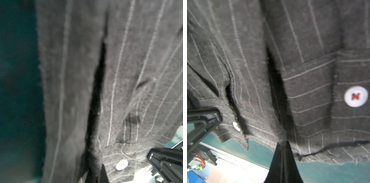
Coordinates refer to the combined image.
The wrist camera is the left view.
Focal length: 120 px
Along the approach axis, how far is the pale button at <121, 165> ahead of the jaws?
Answer:
about 3.6 centimetres
Please report the left/right offset of the pale button at <121, 165> from the gripper.
Answer:
right: 3.1 centimetres
